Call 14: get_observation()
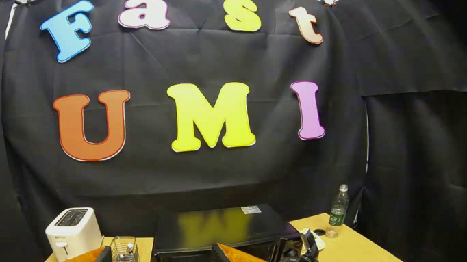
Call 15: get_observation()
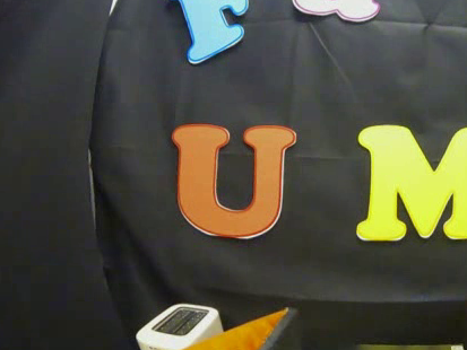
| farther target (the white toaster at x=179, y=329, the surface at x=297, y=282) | The surface at x=297, y=282 |
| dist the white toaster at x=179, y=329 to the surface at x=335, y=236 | 40 cm |
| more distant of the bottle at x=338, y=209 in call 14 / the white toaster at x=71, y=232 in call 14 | The bottle |
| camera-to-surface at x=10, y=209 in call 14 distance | 42 cm |
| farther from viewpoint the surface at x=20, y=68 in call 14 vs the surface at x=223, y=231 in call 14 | The surface at x=20, y=68 in call 14 |
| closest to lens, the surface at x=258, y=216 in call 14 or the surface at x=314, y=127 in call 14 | The surface at x=258, y=216 in call 14 |
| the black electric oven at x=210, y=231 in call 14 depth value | 43 cm |
